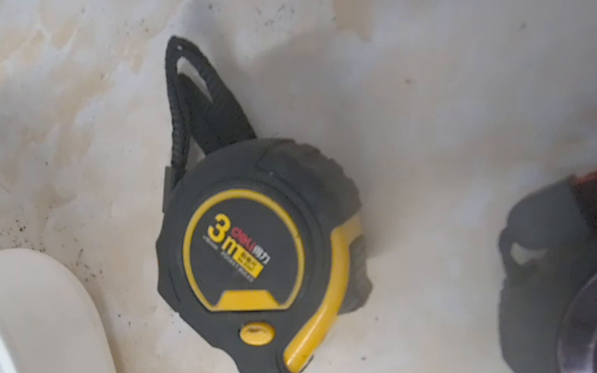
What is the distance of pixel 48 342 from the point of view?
0.164 meters

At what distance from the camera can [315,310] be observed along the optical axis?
149mm

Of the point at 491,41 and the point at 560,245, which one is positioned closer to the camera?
the point at 560,245

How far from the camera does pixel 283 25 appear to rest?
0.175 metres

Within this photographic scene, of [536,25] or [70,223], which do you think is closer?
[536,25]

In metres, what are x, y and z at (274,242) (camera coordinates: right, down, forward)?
(-0.007, 0.015, 0.148)

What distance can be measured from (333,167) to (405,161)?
22 mm

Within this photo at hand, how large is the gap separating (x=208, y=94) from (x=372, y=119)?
5.4cm

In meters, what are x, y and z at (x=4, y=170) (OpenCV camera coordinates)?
(-0.132, -0.008, 0.217)

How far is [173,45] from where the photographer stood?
0.180 metres

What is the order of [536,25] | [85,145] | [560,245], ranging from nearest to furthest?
[560,245], [536,25], [85,145]

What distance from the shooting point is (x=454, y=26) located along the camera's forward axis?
16.2 cm

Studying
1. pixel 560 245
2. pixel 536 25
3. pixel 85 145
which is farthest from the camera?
pixel 85 145

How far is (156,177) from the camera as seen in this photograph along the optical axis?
0.637 feet

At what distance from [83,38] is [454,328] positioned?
0.162 meters

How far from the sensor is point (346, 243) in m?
0.150

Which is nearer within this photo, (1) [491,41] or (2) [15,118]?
(1) [491,41]

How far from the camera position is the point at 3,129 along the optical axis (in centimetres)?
21.4

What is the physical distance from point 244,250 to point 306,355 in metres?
0.035

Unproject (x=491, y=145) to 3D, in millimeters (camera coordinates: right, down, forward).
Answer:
(50, -8, 162)

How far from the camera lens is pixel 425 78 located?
0.165m

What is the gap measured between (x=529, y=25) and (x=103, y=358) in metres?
0.171

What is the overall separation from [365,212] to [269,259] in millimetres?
39
